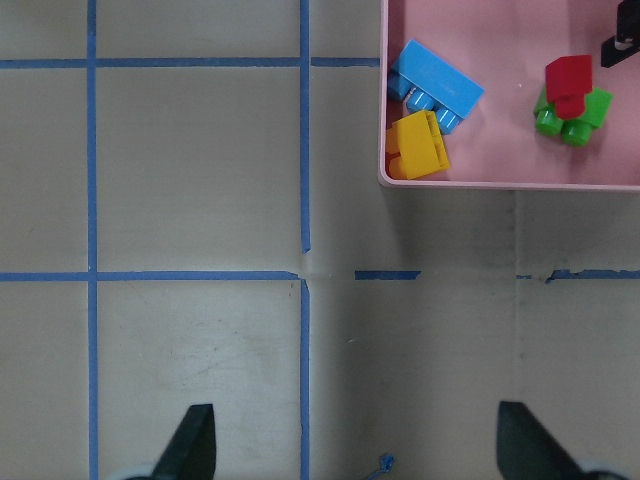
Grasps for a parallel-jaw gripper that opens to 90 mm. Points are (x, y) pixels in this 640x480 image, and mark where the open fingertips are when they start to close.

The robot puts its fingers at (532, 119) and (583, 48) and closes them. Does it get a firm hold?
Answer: Yes

